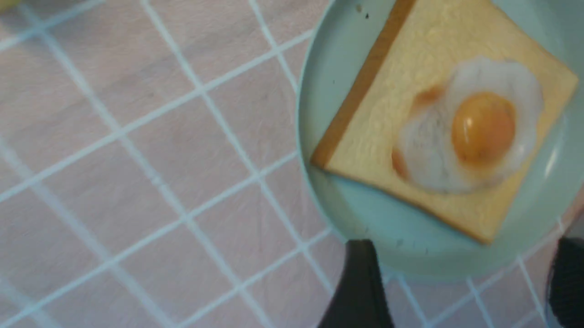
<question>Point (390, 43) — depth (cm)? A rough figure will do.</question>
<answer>19</answer>
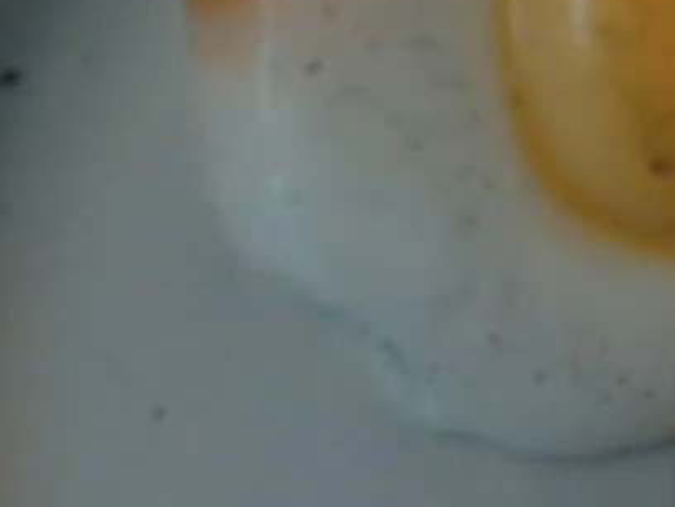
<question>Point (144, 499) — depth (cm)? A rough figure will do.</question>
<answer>12</answer>
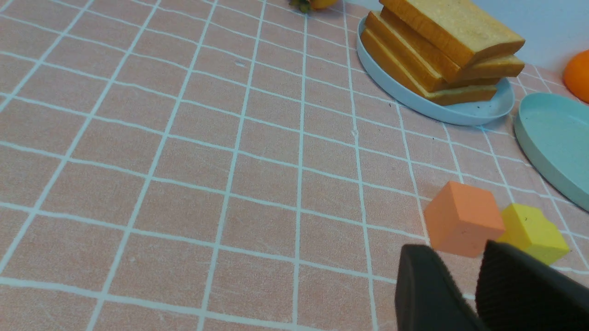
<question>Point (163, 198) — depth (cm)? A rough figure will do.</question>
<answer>27</answer>
